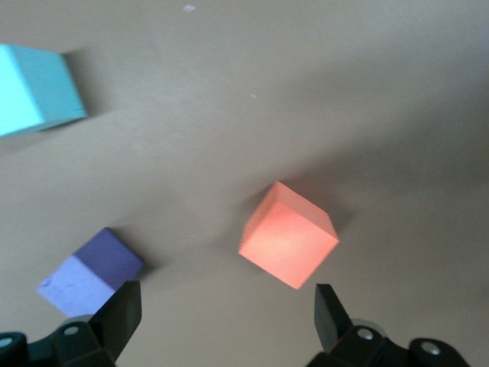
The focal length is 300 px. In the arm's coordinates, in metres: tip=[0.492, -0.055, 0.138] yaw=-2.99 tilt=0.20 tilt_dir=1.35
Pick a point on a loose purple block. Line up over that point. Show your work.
Loose purple block: pixel (89, 271)
Where the gripper would land: (247, 208)
Error right in the picture ≈ -0.143 m
Error up in the picture ≈ -0.044 m
Picture right, in the arm's axes = (cos(yaw), sin(yaw)) = (cos(-2.99), sin(-2.99)) = (-0.989, -0.151)
Picture up, in the arm's axes = (-sin(yaw), cos(yaw)) = (0.151, -0.989)
Move = error right × picture right + error up × picture up = -0.143 × (-0.989, -0.151) + (-0.044) × (0.151, -0.989) = (0.135, 0.065) m
New position = tip + move = (0.492, -0.055) + (0.135, 0.065) = (0.627, 0.010) m
Distance to move = √(0.135² + 0.065²) = 0.150 m
Already lined up (within 0.02 m)? 0.150 ≥ 0.02, so no
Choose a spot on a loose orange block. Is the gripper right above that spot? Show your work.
Loose orange block: pixel (289, 235)
Where the gripper would land: (247, 208)
Error right in the picture ≈ 0.039 m
Error up in the picture ≈ -0.003 m
Picture right, in the arm's axes = (cos(yaw), sin(yaw)) = (cos(-2.99), sin(-2.99)) = (-0.989, -0.151)
Picture up, in the arm's axes = (-sin(yaw), cos(yaw)) = (0.151, -0.989)
Move = error right × picture right + error up × picture up = 0.039 × (-0.989, -0.151) + (-0.003) × (0.151, -0.989) = (-0.039, -0.003) m
New position = tip + move = (0.492, -0.055) + (-0.039, -0.003) = (0.453, -0.058) m
Distance to move = √((-0.039)² + (-0.003)²) = 0.039 m
Lined up (within 0.02 m)? 0.039 ≥ 0.02, so no
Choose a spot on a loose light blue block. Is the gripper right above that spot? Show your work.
Loose light blue block: pixel (35, 88)
Where the gripper would land: (247, 208)
Error right in the picture ≈ -0.161 m
Error up in the picture ≈ 0.119 m
Picture right, in the arm's axes = (cos(yaw), sin(yaw)) = (cos(-2.99), sin(-2.99)) = (-0.989, -0.151)
Picture up, in the arm's axes = (-sin(yaw), cos(yaw)) = (0.151, -0.989)
Move = error right × picture right + error up × picture up = -0.161 × (-0.989, -0.151) + 0.119 × (0.151, -0.989) = (0.177, -0.093) m
New position = tip + move = (0.492, -0.055) + (0.177, -0.093) = (0.669, -0.148) m
Distance to move = √(0.177² + (-0.093)²) = 0.200 m
Lined up (within 0.02 m)? 0.200 ≥ 0.02, so no
